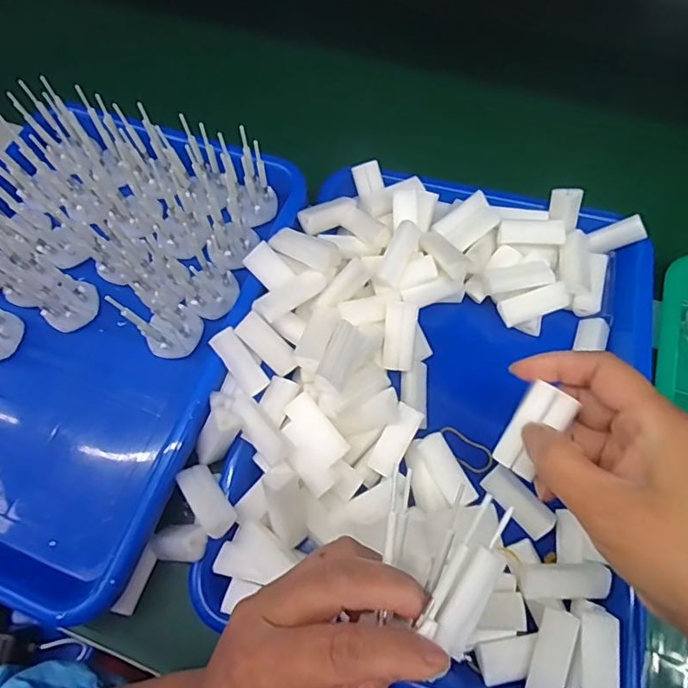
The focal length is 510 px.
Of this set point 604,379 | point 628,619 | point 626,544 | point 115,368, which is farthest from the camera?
point 115,368

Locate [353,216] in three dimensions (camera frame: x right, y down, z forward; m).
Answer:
(0.007, -0.098, 0.382)

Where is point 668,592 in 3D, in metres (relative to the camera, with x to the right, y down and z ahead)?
(0.121, 0.092, 0.200)

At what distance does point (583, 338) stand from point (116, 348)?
1.097 feet

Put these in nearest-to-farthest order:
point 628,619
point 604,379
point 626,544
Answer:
1. point 626,544
2. point 604,379
3. point 628,619

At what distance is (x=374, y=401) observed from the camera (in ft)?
1.045

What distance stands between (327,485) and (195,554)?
8.4 centimetres

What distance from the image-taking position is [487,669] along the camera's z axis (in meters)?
0.291

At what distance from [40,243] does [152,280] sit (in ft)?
0.308

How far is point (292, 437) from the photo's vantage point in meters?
0.318

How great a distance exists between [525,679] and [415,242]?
262 mm

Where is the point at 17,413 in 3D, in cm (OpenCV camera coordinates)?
(-22.7, 4.7, 35.5)

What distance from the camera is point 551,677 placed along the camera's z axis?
283 mm

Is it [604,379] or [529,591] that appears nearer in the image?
[604,379]

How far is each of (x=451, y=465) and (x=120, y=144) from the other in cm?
33.5

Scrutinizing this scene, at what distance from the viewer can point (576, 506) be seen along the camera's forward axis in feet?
0.702

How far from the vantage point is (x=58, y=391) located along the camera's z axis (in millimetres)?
362

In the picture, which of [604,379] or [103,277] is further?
[103,277]

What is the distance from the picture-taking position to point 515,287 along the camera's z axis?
0.355 meters

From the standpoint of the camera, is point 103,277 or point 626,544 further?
point 103,277

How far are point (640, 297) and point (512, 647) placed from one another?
240mm

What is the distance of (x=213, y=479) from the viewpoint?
0.323m

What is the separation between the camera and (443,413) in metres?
0.355
